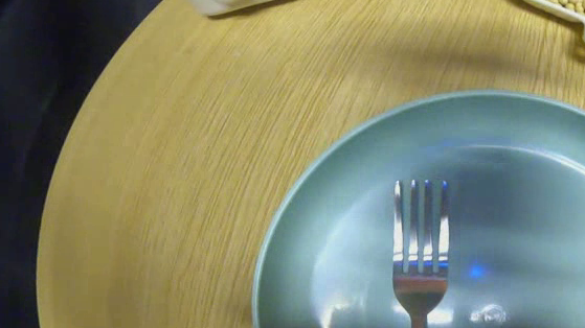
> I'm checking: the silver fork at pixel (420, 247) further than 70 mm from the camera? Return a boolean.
true
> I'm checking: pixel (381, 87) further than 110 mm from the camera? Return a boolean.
true
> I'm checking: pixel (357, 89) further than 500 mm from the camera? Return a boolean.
false
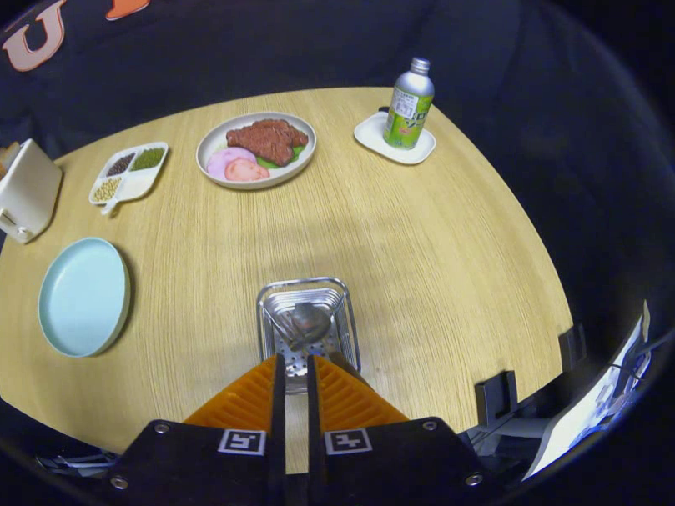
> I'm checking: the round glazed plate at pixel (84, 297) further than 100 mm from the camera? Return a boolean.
true
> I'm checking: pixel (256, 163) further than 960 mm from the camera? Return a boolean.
false
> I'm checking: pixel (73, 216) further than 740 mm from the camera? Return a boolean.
false
